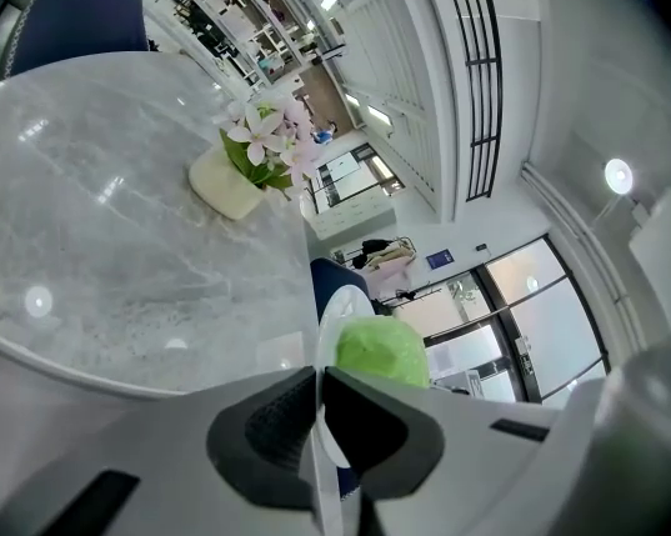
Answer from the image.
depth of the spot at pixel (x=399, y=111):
3.2 meters
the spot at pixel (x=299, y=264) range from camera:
0.5 meters
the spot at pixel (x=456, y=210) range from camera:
3.3 meters
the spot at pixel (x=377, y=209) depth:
3.9 meters
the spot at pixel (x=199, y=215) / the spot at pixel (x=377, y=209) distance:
4.0 meters
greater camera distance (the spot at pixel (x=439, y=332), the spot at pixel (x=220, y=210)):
the spot at pixel (x=439, y=332)
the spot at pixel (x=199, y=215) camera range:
0.2 meters
